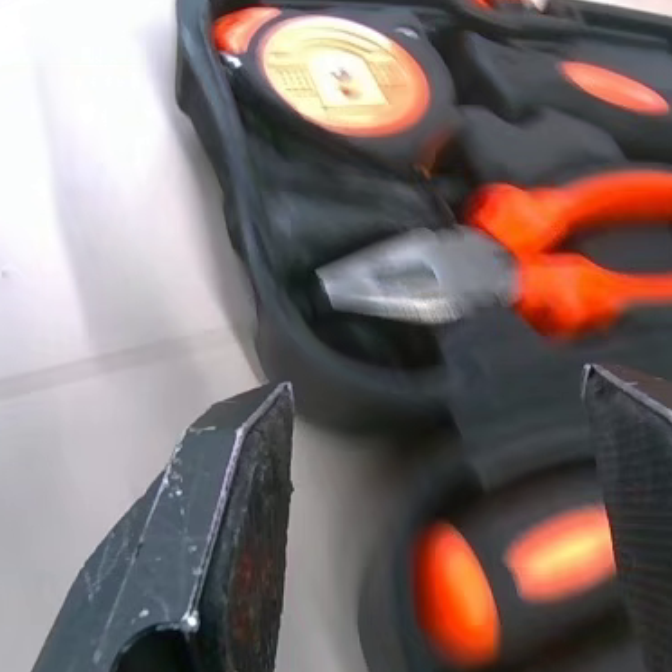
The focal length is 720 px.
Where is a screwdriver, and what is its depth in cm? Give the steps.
Pixel: (508, 582)
Endpoints: (499, 514), (532, 653)
Span in pixels = √((532 − 499)² + (653 − 514)²) = 143 px
True span ≈ 2.6 cm
Distance from the camera = focal length × true span ÷ span in pixels = 720 × 2.6 ÷ 143 = 13.1 cm
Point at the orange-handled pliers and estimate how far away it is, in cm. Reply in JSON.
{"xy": [427, 275], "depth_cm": 17.2}
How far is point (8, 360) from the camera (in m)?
0.155
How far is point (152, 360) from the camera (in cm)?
16.5
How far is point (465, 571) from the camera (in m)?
0.135
